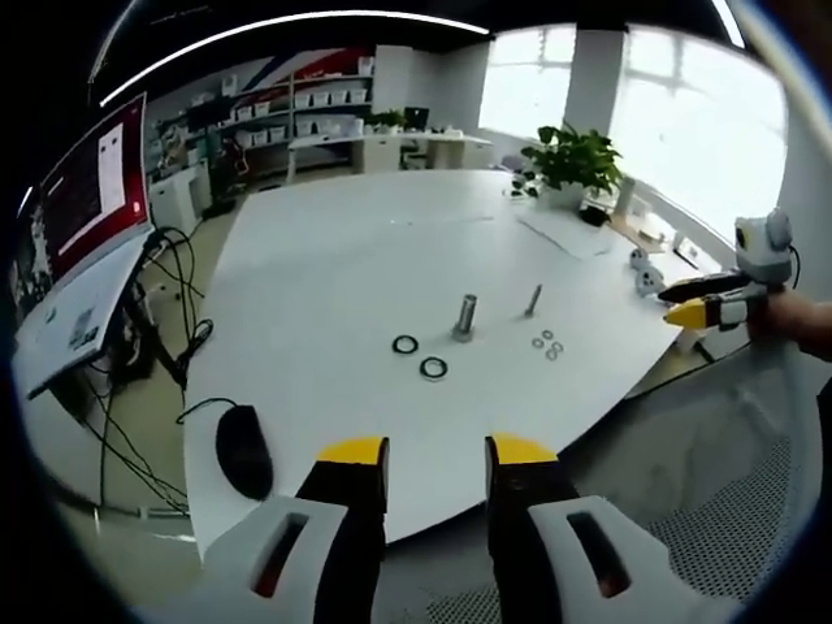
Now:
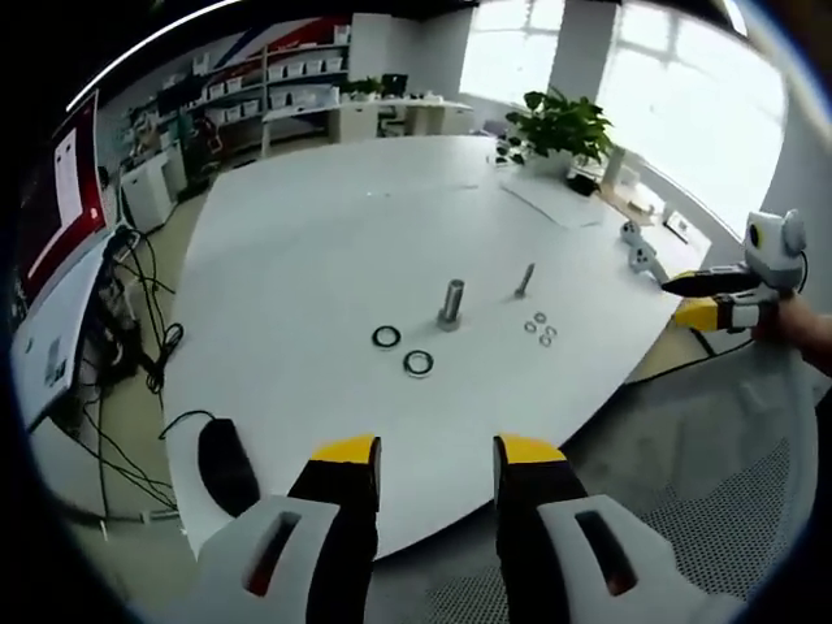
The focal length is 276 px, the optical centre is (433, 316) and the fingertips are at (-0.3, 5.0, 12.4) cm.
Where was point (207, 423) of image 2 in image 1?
[228, 409]
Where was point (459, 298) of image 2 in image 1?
[472, 311]
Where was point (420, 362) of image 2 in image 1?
[435, 367]
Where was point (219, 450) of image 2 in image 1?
[238, 435]
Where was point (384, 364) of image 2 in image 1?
[401, 369]
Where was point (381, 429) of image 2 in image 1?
[392, 429]
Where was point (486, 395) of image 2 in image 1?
[494, 401]
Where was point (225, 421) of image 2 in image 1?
[247, 408]
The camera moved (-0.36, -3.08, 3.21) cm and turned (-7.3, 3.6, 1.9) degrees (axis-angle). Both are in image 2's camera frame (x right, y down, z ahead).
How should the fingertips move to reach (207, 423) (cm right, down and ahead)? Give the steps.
Same point in image 1: (228, 409)
Lens distortion: too large to triangulate
Depth ≈ 20.9 cm
Right of the camera ≈ -24.8 cm
Down from the camera ≈ 11.8 cm
From the fingertips = (right, down, depth) - fingertips = (-24.8, 11.8, 20.9) - (-0.3, 5.0, 12.4) = (-24.5, 6.8, 8.5) cm
Is that point where the fingertips would close? no
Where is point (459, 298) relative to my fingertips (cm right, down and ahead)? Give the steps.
Same point in image 1: (472, 311)
Lens distortion: small
Corrected for the turn = (472, 311) rotated by (7.3, -3.6, -1.9) degrees = (454, 275)
Parallax in y = 275 - 298 = -23 px
Pixels from centre = 275 - 316 = -41 px
Depth = (focal length * move down - pixels from centre * move ahead) / parallax = (276 * (-3.08) - (-41) * 3.21) / (-23) = (-850.08 - (-131.61)) / (-23) = -718.47 / (-23) = 31.2 cm
Right of the camera = (x - centre x) * depth / focal length = (459 - 433) * 31.2 / 276 = 2.9 cm
Down from the camera = (y - centre y) * depth / focal length = (298 - 316) * 31.2 / 276 = -2.0 cm
From the fingertips = (right, down, depth) - fingertips = (2.9, -2.0, 31.2) - (-0.3, 5.0, 12.4) = (3.2, -7.0, 18.8) cm
Is that point where the fingertips would close? no
